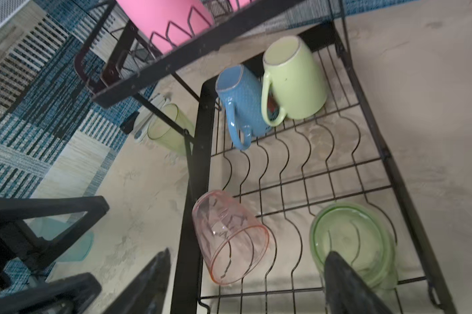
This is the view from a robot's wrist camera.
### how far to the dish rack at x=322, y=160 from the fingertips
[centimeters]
The dish rack at x=322, y=160 is 27 cm away.

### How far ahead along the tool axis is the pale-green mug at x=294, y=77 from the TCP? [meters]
Estimated 0.26 m.

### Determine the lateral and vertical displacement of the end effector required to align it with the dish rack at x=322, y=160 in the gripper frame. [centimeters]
Shift 11 cm right and 9 cm down.

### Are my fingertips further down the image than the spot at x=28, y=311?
No.

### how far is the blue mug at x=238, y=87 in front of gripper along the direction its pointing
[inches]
Looks like 11 in.

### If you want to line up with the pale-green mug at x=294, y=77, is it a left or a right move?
Right, no doubt.

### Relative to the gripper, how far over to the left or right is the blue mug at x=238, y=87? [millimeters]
16 mm left or so.

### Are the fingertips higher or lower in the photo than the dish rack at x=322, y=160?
In the photo, the fingertips appear lower than the dish rack at x=322, y=160.

